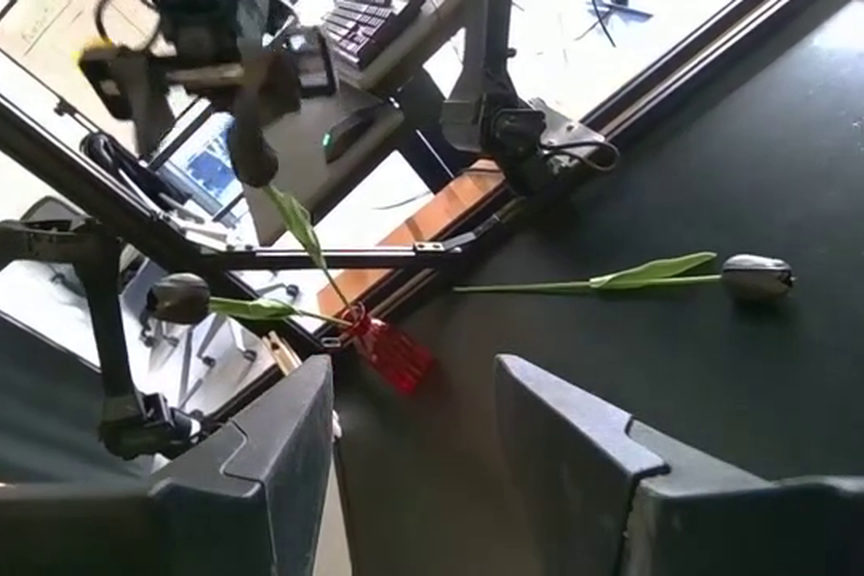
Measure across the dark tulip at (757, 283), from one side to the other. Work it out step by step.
Actual size ≈ 3.3 cm
Edge pixels: (757, 256), (757, 300)
Apparent size = 300 − 256 = 44 px
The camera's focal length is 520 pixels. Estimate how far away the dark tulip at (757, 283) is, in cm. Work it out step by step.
Distance = focal length × actual size ÷ apparent size = 520 × 3.3 ÷ 44 = 39.0 cm
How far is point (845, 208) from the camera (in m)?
0.406
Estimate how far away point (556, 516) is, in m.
0.079
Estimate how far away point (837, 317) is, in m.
0.364
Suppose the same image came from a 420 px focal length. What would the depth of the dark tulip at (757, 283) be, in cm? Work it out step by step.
Distance = focal length × actual size ÷ apparent size = 420 × 3.3 ÷ 44 = 31.5 cm
